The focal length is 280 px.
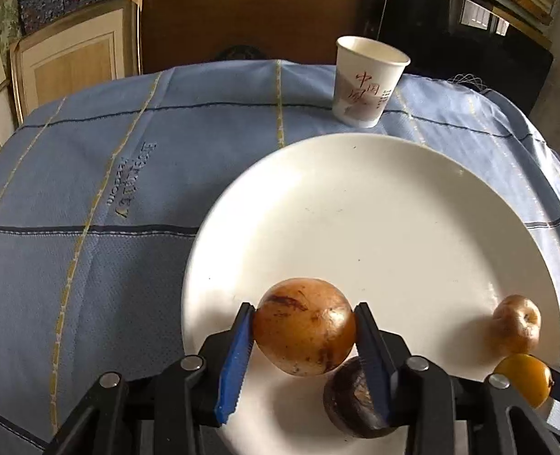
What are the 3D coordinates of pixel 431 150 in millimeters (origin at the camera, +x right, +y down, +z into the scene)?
(123, -65, 202)

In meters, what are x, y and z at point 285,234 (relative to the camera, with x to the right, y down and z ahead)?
(0.003, 0.004, 0.176)

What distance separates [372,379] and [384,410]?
1.7cm

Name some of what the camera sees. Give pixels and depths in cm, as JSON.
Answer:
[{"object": "white plate", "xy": [376, 215], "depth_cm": 19.6}, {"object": "brown speckled fruit", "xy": [304, 326], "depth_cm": 10.1}]

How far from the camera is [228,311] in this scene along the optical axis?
0.136 meters

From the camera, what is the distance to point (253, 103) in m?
0.284

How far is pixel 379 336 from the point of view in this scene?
0.088m

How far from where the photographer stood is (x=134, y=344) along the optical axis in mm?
139

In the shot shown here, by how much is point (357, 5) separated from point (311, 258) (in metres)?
1.052

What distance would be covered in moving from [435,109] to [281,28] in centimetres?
79.7

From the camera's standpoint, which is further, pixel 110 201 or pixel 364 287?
pixel 110 201

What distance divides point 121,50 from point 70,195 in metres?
0.897

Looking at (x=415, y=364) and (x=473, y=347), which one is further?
(x=473, y=347)

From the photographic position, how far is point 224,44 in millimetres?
869

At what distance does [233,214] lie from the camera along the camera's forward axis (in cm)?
15.8

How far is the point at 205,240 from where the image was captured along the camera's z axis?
14.1cm

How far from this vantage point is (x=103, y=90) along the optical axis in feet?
0.998

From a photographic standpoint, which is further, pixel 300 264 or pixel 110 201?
pixel 110 201
